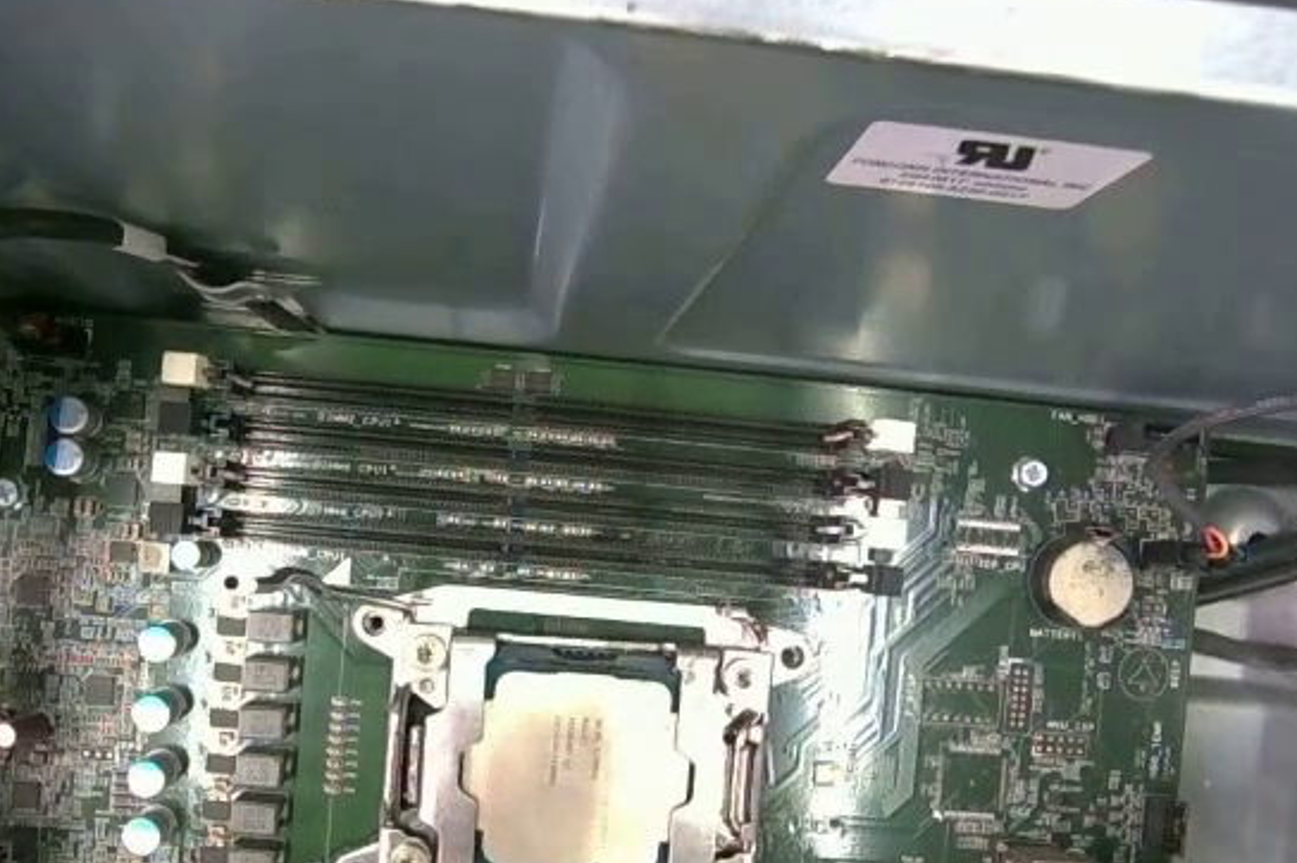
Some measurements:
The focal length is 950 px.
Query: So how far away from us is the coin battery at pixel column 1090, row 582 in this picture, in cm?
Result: It's 21.5 cm away.
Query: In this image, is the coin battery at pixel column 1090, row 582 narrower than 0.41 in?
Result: no
